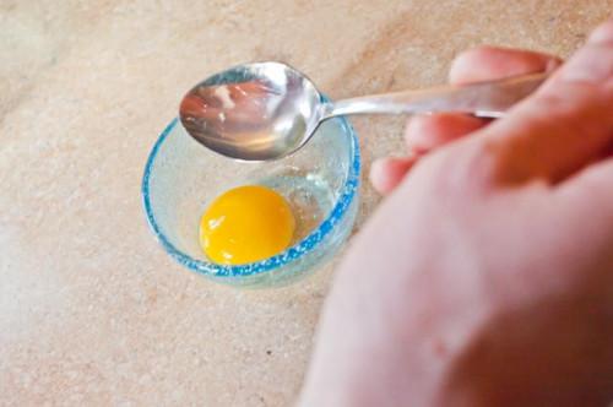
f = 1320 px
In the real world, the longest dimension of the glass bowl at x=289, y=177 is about 8.5 centimeters.
